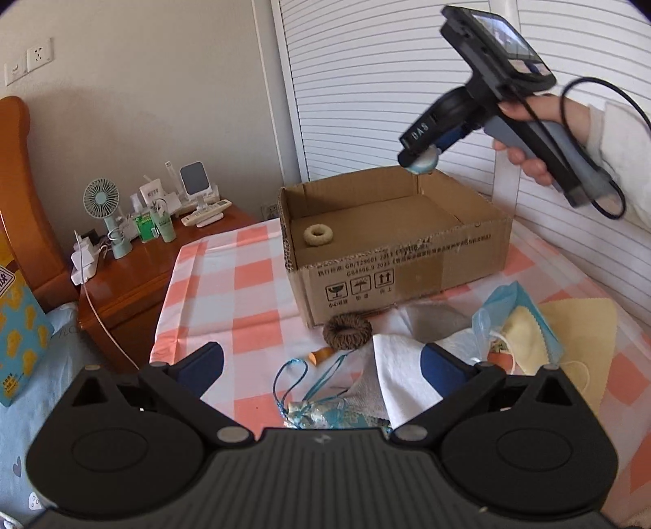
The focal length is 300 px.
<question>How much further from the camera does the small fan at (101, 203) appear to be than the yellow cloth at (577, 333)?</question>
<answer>0.378 m</answer>
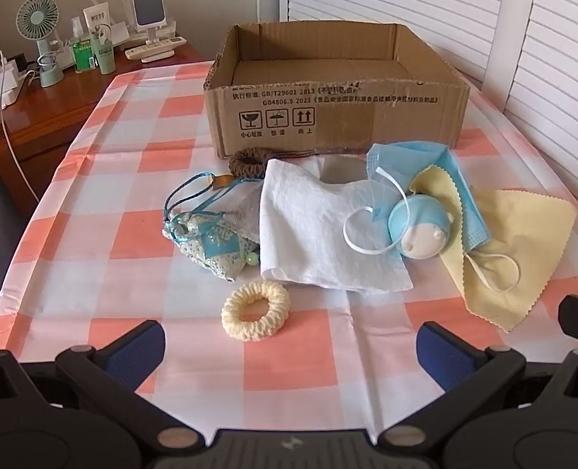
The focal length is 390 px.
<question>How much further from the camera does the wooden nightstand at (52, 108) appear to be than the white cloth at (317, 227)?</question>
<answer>0.342 m</answer>
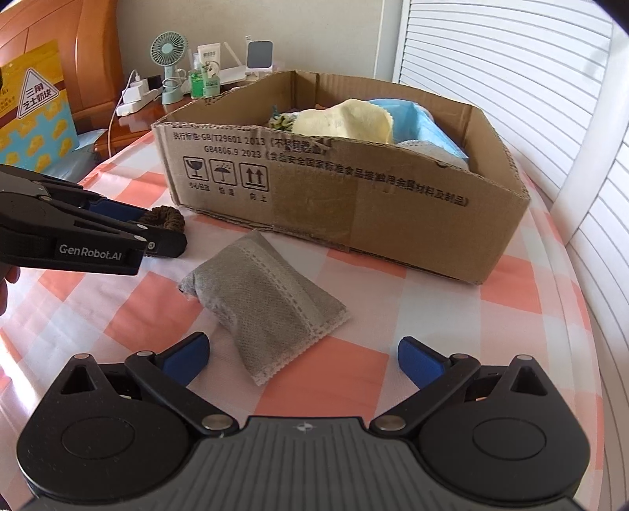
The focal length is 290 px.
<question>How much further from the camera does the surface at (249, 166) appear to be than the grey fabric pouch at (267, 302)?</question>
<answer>0.025 m</answer>
